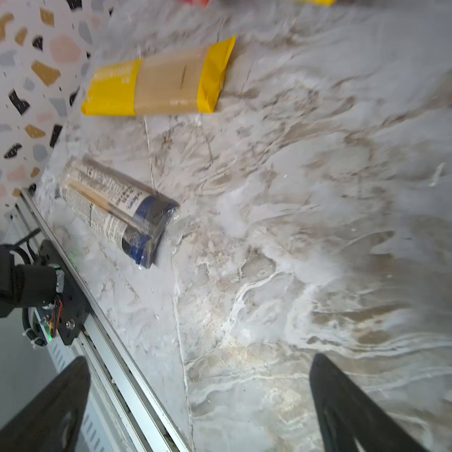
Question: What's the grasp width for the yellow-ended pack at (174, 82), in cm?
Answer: 8.9 centimetres

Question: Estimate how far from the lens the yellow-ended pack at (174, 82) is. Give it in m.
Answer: 0.331 metres

